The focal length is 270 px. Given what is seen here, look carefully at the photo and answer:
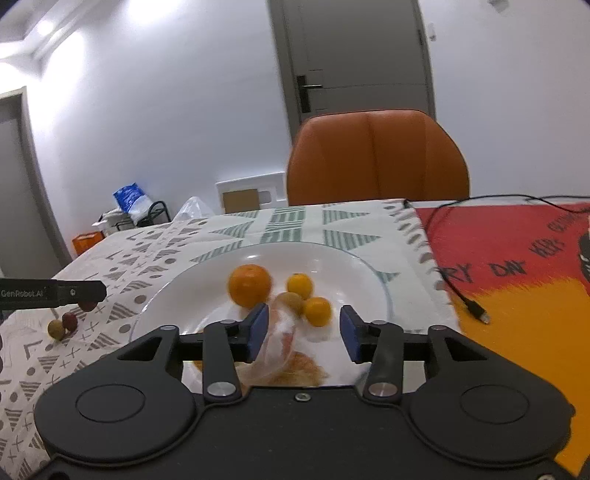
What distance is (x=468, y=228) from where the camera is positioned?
13.47 inches

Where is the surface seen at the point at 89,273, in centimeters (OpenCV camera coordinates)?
(-39.0, 5.3, 38.9)

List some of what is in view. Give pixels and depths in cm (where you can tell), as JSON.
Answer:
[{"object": "pale peeled fruit", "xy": [280, 339]}, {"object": "white plate", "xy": [362, 273], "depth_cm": 22.5}]

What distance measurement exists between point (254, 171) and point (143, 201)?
87.1cm

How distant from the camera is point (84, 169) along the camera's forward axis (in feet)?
5.903

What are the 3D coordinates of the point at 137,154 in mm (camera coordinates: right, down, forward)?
(-1235, -664, 1710)

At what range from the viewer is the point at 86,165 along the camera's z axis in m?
1.778

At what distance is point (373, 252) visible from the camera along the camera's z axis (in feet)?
1.027

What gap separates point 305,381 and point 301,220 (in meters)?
0.298

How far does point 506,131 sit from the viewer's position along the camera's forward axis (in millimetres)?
737

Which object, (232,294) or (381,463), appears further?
(232,294)

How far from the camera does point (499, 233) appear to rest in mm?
317

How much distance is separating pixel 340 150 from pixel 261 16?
1306 millimetres

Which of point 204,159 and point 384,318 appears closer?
point 384,318

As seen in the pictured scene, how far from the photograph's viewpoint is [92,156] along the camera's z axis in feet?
5.712

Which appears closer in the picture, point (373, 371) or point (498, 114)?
point (373, 371)

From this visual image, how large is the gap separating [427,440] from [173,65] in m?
2.031

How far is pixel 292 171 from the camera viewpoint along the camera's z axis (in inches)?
25.51
